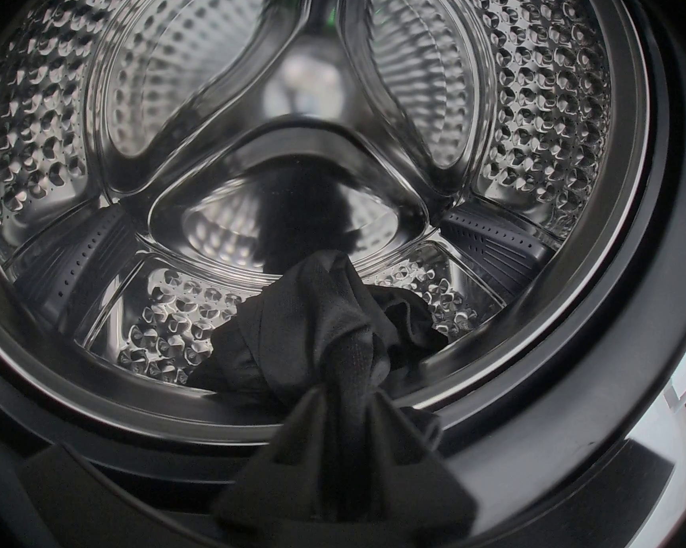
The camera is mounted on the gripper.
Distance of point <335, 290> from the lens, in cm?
I'd say 10 cm.
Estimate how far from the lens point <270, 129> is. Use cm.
I'd estimate 17 cm.
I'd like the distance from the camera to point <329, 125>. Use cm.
It's roughly 18 cm from the lens.
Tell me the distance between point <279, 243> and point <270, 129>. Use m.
0.15 m
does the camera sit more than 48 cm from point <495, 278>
No
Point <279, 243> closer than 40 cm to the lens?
Yes
